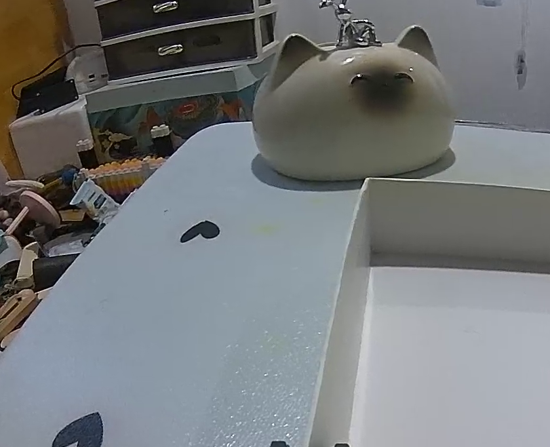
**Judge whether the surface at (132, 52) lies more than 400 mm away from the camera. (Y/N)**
Y

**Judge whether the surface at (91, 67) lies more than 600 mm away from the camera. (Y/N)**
Y

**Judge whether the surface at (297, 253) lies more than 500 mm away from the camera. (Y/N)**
N

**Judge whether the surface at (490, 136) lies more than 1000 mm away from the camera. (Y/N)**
N

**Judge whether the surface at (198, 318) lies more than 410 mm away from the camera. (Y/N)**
N

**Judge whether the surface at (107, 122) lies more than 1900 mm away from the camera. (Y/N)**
N

